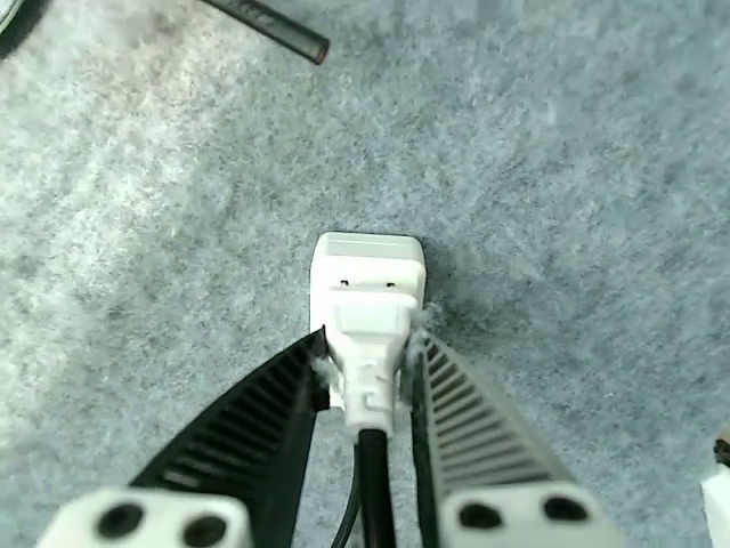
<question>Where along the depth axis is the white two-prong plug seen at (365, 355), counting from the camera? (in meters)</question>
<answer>0.118 meters from the camera.</answer>
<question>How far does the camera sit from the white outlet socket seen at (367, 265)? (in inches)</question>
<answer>Somewhere near 5.2 inches.</answer>
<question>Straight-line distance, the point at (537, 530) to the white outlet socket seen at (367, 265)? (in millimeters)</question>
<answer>About 75 millimeters, straight-line.</answer>
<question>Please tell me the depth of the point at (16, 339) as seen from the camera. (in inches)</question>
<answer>It's 6.4 inches away.</answer>
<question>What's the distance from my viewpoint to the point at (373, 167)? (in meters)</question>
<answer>Its depth is about 0.135 meters.</answer>
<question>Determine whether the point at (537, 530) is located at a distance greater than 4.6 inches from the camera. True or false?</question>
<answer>false</answer>
